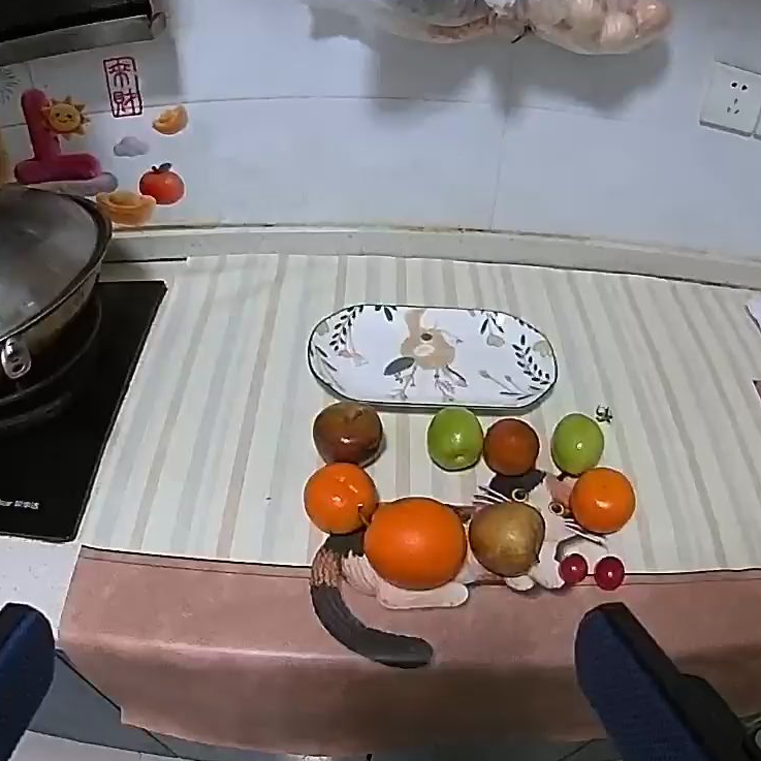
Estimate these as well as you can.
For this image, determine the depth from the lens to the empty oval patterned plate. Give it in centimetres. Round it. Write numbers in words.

Seventy-two centimetres.

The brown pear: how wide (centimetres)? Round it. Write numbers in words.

Six centimetres.

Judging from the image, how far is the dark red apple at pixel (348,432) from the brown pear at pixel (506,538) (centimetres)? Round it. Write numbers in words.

Eighteen centimetres.

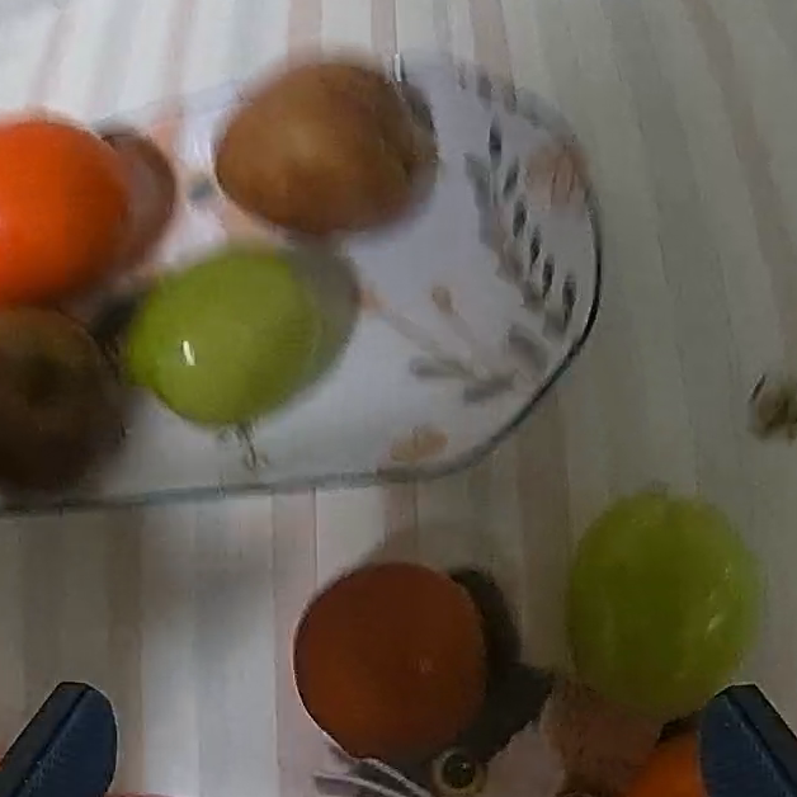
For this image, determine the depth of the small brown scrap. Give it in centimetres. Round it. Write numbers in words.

Twenty-four centimetres.

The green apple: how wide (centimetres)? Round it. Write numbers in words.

Six centimetres.

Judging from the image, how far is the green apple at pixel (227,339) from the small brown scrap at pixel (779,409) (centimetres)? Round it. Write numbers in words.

Eighteen centimetres.

